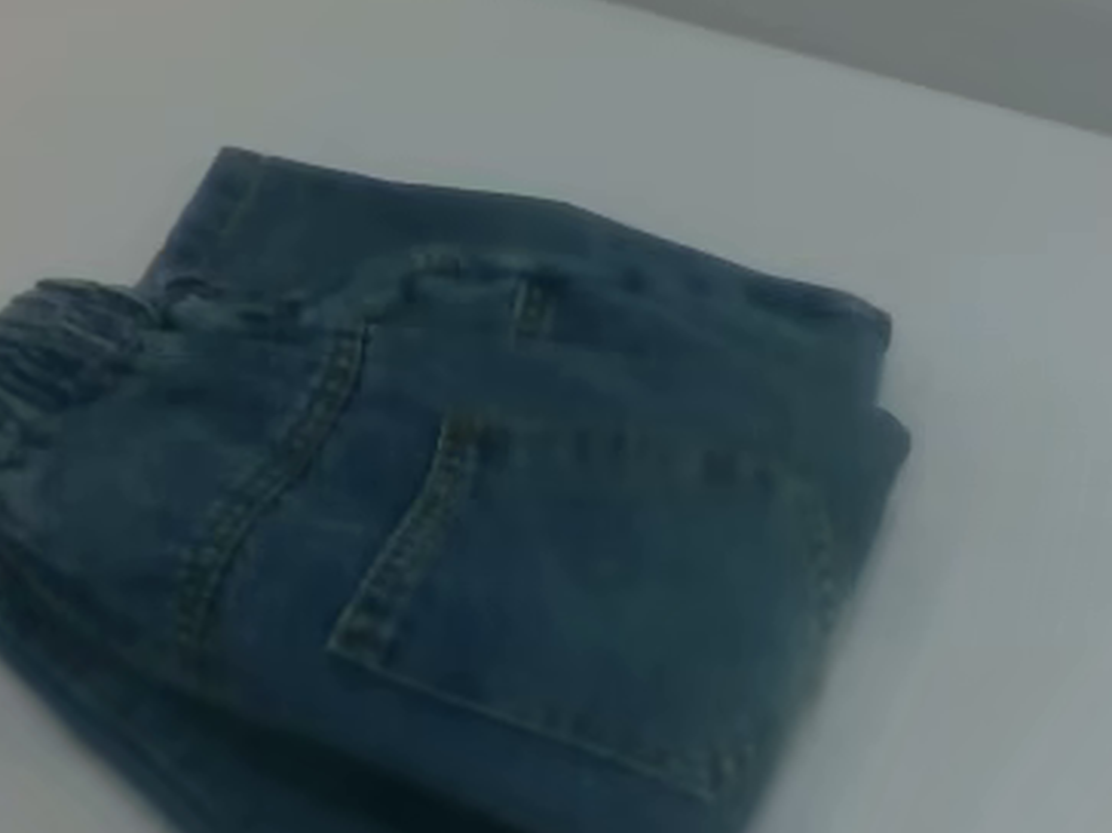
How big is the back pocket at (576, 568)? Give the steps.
Physical size ≈ 12.6 cm
Endpoints: (410, 506), (820, 660)
Size in the image = √((820 - 410)² + (660 - 506)²) = 438 px
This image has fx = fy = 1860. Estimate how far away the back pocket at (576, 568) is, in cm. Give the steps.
Distance from the camera = focal length × physical size / size in the image = 1860 × 12.6 / 438 = 53.5 cm
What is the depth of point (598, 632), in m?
0.515
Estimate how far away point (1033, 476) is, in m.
0.623
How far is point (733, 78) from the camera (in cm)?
77.1
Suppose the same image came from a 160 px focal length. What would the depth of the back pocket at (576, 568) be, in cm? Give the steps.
Distance from the camera = focal length × physical size / size in the image = 160 × 12.6 / 438 = 4.6 cm
